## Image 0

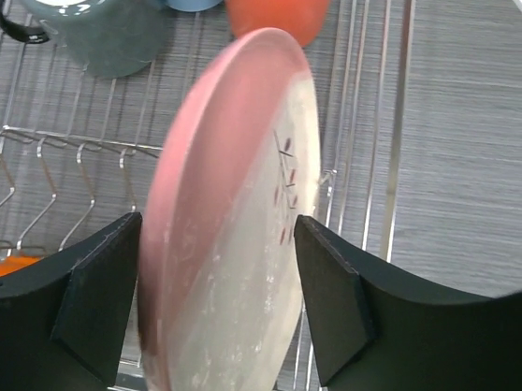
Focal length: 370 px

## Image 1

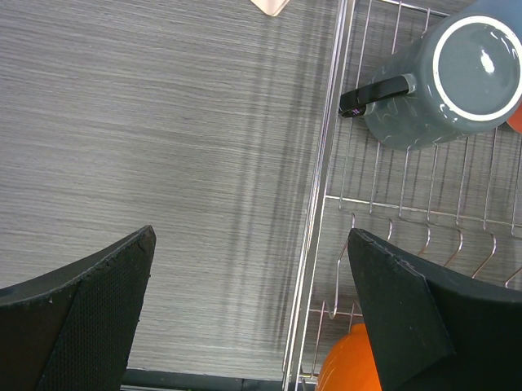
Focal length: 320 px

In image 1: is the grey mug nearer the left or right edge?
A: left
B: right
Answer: B
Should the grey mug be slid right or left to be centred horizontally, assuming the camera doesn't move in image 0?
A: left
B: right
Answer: B
